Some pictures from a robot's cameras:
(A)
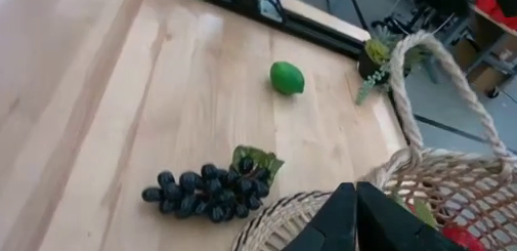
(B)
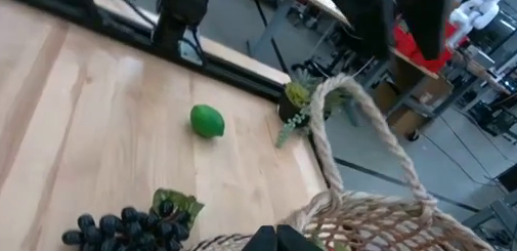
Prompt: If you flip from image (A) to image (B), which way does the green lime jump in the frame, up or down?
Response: Down

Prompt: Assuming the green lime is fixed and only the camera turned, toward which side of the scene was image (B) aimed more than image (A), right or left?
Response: Right

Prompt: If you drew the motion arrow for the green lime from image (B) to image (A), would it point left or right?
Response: Right

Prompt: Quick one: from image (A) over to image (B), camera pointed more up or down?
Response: Up

